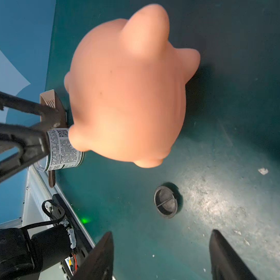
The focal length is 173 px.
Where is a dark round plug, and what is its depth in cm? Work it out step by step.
Pixel: (167, 200)
Opposite edges: (156, 206), (175, 197)
Size in the image = √((175 − 156)² + (206 − 197)²) = 21 px
Actual size ≈ 2.5 cm
Distance = focal length × actual size ÷ size in the image = 173 × 2.5 ÷ 21 = 20.6 cm
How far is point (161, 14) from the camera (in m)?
0.10
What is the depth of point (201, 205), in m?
0.18
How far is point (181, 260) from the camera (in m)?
0.20
